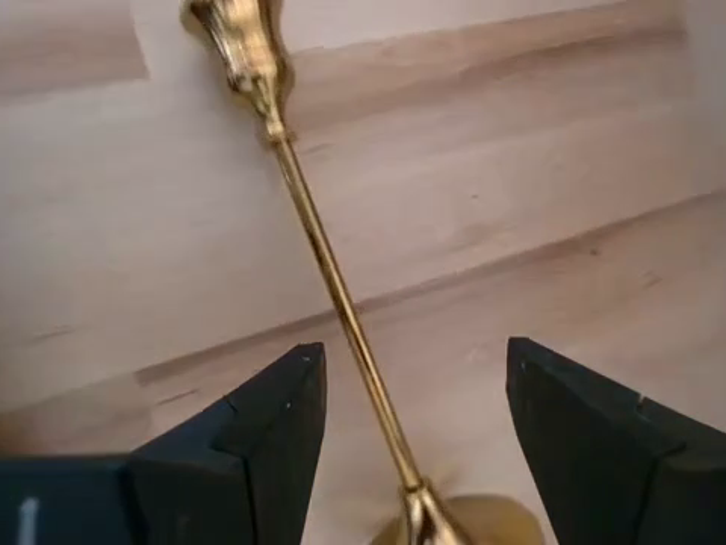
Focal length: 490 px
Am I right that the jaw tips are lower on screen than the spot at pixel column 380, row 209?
yes
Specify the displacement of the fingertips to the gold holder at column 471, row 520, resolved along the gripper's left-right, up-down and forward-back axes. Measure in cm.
2.8 to the right, then 10.5 down, then 5.6 forward
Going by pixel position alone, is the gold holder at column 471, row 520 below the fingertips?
yes
